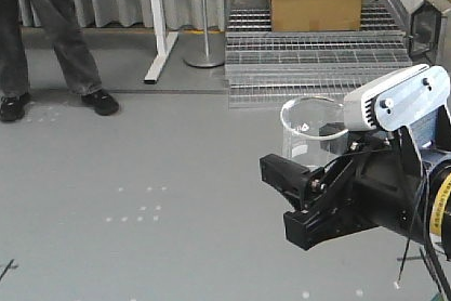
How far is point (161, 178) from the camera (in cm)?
209.5
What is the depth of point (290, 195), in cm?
40.4
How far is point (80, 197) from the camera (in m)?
2.038
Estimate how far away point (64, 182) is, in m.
2.155
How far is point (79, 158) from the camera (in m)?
2.313
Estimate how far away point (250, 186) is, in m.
2.071
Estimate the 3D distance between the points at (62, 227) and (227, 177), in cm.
63.3
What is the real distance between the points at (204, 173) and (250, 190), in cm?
21.5
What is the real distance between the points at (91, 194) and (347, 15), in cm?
160.5
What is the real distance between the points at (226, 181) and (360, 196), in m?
1.806
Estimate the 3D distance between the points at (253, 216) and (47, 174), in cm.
89.9
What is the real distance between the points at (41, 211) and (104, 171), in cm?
28.0
